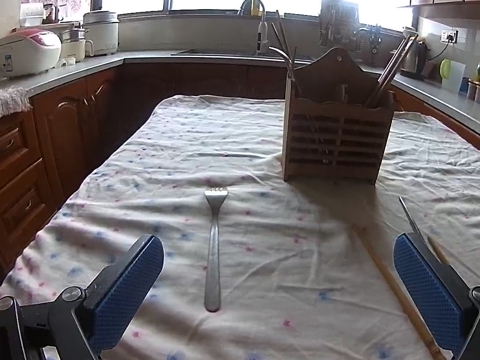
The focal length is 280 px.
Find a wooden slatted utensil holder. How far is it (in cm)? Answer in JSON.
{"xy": [331, 138], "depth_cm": 37.2}
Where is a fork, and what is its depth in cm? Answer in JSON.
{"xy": [217, 195], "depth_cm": 32.3}
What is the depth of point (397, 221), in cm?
32.1
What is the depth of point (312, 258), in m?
0.258
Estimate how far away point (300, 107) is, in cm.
35.3
